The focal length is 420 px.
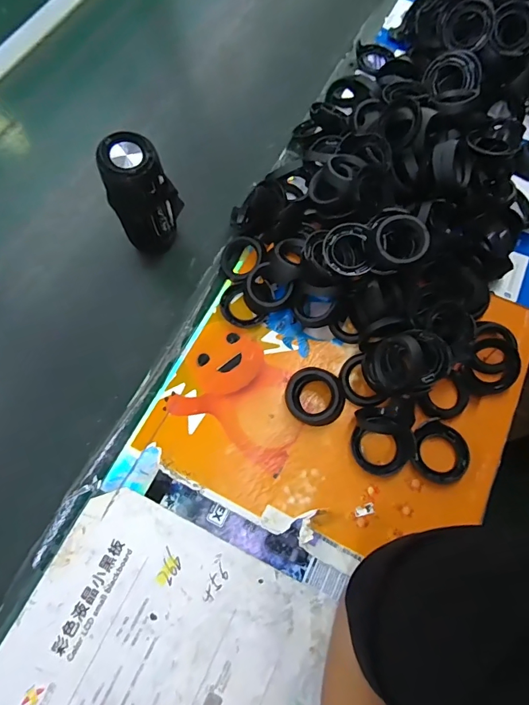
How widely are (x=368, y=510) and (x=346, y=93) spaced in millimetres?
601

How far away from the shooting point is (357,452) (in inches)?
18.06

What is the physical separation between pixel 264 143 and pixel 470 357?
44.8 cm

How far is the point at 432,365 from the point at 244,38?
2.314ft

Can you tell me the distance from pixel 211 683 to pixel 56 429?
0.408 m

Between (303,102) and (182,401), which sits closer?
(182,401)

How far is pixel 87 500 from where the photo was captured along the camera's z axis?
1.448ft

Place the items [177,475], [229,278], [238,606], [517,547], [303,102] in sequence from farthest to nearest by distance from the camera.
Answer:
[517,547] → [303,102] → [229,278] → [177,475] → [238,606]

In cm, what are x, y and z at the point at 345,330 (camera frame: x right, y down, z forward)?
(9.9, -2.7, 51.6)

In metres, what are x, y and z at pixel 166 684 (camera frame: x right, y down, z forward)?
(-0.091, 0.308, 0.381)

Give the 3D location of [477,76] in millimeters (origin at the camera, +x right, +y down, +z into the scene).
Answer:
(279, -361, 554)

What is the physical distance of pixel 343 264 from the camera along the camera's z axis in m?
0.480

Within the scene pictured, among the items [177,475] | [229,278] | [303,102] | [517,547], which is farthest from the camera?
[517,547]

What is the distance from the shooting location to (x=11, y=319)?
23.15 inches

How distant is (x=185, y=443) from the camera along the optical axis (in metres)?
0.460

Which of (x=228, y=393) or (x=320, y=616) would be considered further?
(x=228, y=393)

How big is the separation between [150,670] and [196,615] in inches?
2.37

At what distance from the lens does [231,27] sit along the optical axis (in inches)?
31.28

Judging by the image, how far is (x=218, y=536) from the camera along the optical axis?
0.427 meters

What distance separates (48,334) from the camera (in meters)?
0.616

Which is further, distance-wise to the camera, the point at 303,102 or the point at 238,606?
the point at 303,102

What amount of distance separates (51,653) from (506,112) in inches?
35.34

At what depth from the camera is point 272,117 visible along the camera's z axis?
2.262 feet
